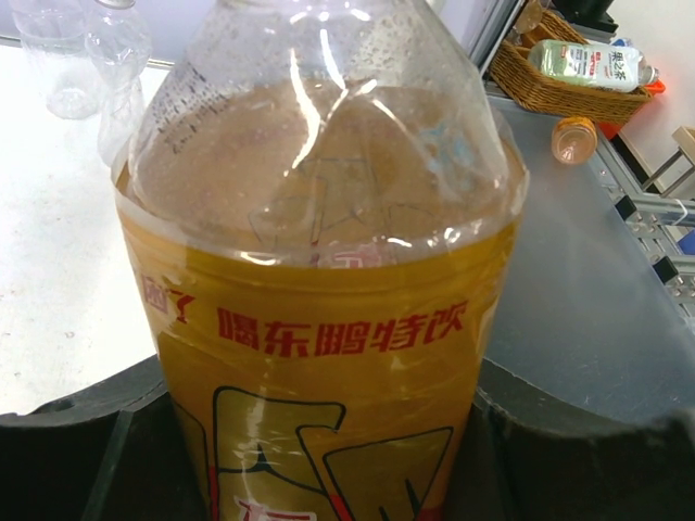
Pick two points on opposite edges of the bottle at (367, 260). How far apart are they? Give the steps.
True size ≈ 5.3 cm
Edges: (131, 260), (506, 260)
Size in pixels = 506 - 131 = 375 px
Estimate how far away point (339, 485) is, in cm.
7.5
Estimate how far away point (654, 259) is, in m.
0.678
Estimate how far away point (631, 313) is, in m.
0.603
